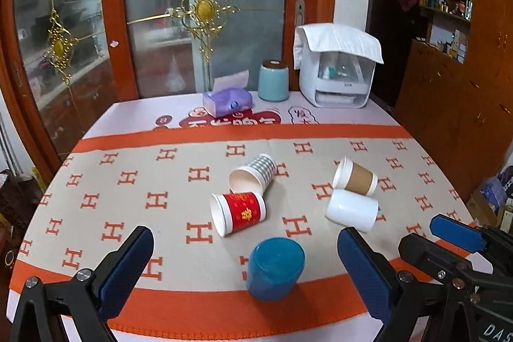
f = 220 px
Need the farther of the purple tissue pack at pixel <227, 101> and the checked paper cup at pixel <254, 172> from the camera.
the purple tissue pack

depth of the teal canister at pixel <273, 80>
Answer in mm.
713 mm

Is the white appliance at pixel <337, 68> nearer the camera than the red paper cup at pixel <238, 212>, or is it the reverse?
the red paper cup

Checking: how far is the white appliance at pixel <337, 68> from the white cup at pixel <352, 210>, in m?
0.546 m

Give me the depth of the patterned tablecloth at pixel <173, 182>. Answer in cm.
46.6 cm

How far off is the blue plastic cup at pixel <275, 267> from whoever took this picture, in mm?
227 mm

